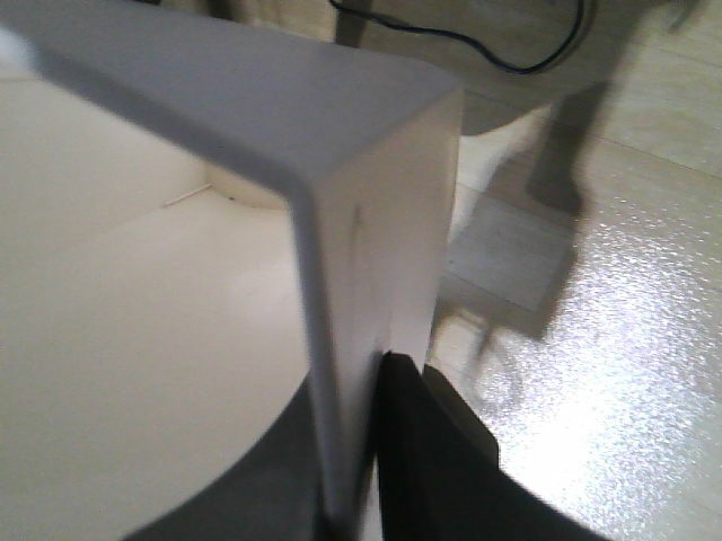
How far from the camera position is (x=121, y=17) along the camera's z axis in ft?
0.39

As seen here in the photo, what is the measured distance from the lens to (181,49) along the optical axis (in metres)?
0.11

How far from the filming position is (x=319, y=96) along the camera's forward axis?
0.11 m

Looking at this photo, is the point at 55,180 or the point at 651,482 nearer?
the point at 55,180

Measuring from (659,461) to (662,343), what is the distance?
14.7 cm

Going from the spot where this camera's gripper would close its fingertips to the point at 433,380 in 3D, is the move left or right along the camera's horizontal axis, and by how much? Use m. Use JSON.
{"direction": "right", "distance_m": 0.080}

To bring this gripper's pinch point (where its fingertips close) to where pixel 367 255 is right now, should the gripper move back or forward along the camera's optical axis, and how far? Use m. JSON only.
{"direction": "back", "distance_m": 0.023}

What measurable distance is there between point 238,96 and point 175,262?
0.38 metres

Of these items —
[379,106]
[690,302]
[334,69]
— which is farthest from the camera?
[690,302]

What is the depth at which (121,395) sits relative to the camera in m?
0.30

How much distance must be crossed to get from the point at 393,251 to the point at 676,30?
0.66m

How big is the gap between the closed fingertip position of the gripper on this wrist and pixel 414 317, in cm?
6.5

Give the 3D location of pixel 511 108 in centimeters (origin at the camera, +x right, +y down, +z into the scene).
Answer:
(19.4, -18.7, 72.9)

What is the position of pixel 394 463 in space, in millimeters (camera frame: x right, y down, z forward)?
(4, 28, 75)

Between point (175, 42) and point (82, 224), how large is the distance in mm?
340

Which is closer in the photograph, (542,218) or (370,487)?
(370,487)

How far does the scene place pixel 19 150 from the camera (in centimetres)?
34.3

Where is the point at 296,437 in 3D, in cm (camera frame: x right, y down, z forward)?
(-1.0, 2.7, 8.3)

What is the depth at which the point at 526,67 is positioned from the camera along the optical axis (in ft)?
2.34

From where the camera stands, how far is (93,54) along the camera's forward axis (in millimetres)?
86

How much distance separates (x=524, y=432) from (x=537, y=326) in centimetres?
14.5

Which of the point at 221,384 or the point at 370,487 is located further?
the point at 221,384

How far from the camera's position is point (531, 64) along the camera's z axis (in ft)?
2.33

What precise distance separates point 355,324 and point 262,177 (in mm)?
35

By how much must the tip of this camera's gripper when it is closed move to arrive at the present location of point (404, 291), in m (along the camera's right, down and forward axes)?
(0.011, -0.020, 0.029)

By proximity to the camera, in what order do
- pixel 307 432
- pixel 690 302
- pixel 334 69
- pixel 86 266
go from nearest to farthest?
1. pixel 307 432
2. pixel 334 69
3. pixel 86 266
4. pixel 690 302

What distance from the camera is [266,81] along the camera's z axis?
0.11m
